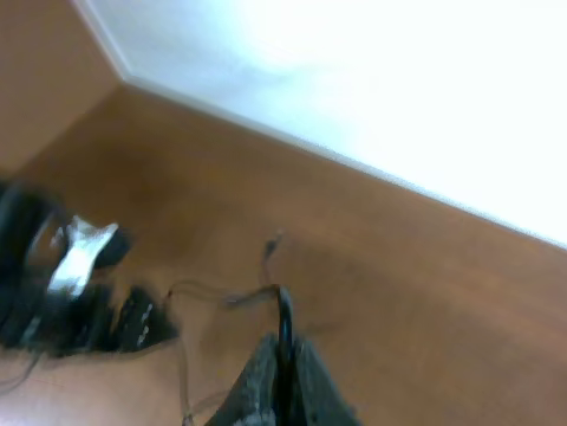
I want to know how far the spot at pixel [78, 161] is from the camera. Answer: roughly 75.1 cm
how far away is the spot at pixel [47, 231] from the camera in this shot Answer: roughly 31.3 cm
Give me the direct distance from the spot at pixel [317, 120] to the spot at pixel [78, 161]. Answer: roughly 47.9 cm
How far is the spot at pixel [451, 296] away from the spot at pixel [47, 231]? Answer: roughly 44.9 cm
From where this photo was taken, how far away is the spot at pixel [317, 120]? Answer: roughly 60.3 cm
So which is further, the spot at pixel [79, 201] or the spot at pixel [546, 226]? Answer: the spot at pixel [79, 201]
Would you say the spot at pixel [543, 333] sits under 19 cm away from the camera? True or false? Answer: false
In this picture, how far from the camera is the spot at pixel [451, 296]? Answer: roughly 48.3 cm
